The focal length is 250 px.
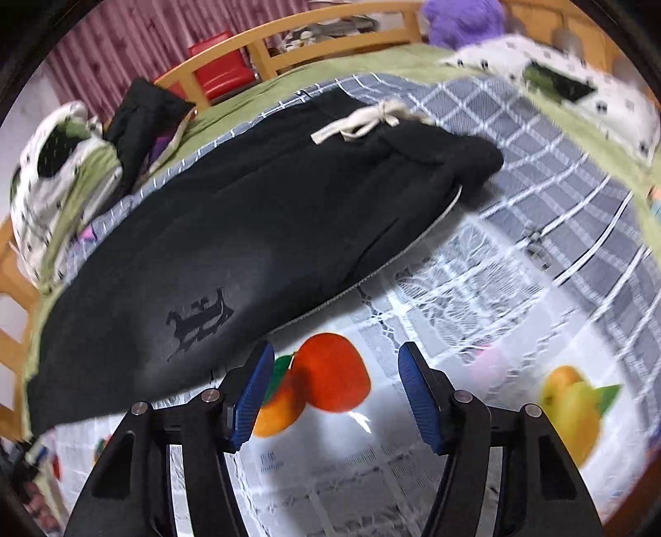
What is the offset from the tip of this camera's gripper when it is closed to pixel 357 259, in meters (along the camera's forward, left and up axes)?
(0.022, -0.012, 0.050)

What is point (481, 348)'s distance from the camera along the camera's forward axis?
118 millimetres

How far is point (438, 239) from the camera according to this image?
167 millimetres

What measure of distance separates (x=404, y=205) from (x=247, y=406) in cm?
14.6

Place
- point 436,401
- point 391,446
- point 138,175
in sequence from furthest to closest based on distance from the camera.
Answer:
point 138,175 → point 391,446 → point 436,401

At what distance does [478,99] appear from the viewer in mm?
216

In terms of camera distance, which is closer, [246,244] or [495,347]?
[495,347]

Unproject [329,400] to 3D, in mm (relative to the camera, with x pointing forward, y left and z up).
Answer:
(128, 4, -64)

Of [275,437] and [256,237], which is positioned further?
[256,237]

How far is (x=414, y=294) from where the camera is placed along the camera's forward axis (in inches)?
5.92

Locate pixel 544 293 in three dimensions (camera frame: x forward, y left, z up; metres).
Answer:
(0.120, -0.131, -0.007)

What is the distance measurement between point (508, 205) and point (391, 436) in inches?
7.42

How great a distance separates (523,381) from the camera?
98 millimetres

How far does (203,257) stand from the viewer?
0.20m

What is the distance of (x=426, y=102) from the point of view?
0.817ft

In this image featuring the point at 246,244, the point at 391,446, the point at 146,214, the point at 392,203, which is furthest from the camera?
the point at 146,214

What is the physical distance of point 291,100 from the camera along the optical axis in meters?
0.42

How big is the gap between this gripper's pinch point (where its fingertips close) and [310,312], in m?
0.04

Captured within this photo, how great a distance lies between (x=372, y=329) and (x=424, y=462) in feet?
0.26

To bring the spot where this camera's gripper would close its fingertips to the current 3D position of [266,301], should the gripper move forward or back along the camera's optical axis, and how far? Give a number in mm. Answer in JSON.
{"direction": "forward", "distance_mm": 29}

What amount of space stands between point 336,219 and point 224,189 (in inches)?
5.04

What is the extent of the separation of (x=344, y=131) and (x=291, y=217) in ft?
0.42

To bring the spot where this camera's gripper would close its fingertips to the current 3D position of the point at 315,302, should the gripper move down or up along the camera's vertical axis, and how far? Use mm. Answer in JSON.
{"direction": "up", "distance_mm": 24}

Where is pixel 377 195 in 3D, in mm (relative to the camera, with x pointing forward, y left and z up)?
(177, -31, 63)

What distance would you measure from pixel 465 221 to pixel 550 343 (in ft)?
0.35

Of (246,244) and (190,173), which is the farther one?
(190,173)

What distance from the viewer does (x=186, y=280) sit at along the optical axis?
0.627 ft
